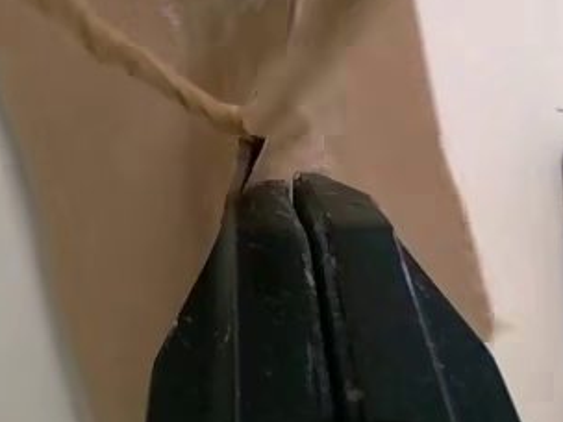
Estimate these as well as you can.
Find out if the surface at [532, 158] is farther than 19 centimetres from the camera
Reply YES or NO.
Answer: YES
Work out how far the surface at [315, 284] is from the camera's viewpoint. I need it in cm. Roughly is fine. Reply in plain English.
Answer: From where the picture was taken, the surface at [315, 284] is about 7 centimetres away.
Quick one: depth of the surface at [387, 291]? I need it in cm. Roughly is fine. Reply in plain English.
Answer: The camera is separated from the surface at [387, 291] by 7 centimetres.
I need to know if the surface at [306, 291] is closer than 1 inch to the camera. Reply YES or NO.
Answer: NO
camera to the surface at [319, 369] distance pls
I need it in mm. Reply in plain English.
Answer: The estimated depth of the surface at [319, 369] from the camera is 64 millimetres.
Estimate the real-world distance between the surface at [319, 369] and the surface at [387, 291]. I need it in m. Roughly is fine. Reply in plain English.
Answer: The distance of the surface at [319, 369] from the surface at [387, 291] is about 0.01 metres.
